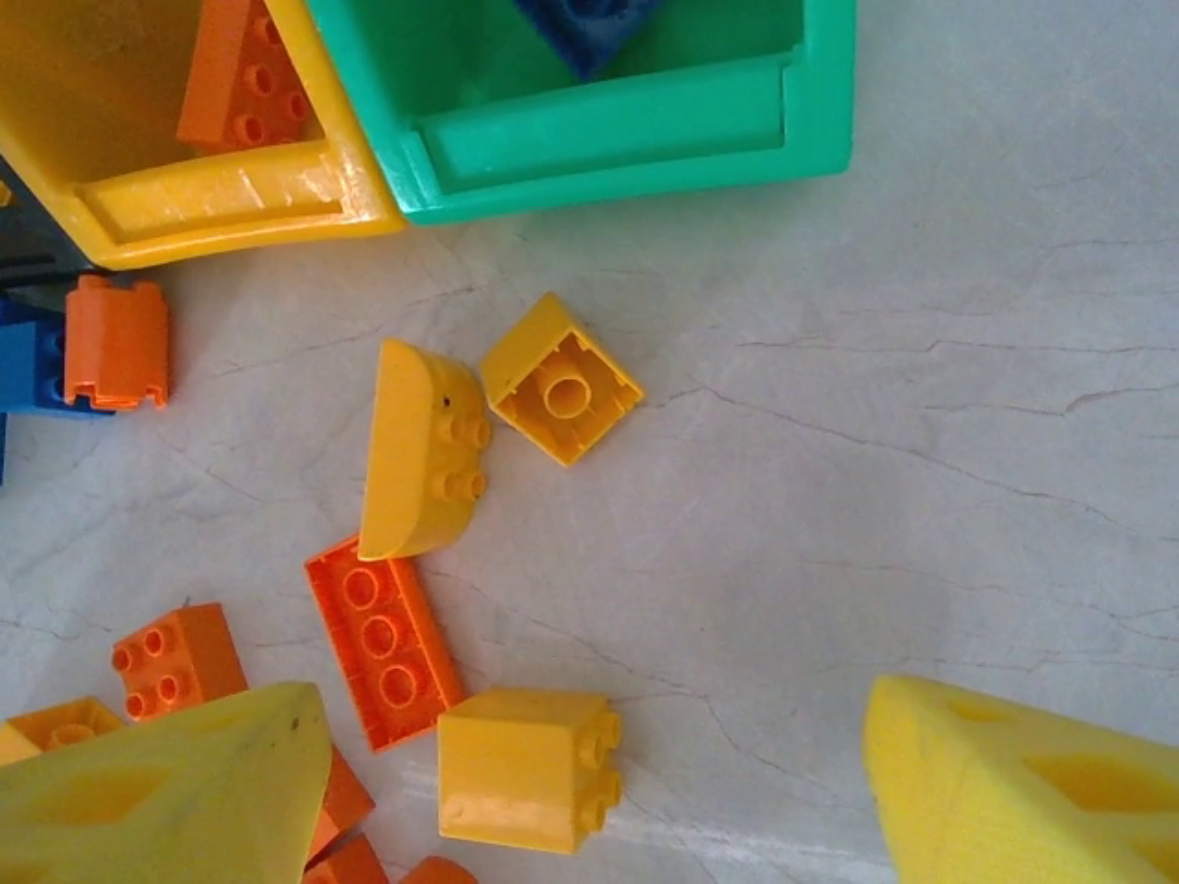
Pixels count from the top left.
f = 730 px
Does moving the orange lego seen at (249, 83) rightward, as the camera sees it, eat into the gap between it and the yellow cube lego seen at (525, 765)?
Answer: Yes
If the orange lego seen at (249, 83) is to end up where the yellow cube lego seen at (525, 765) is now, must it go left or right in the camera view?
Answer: Right
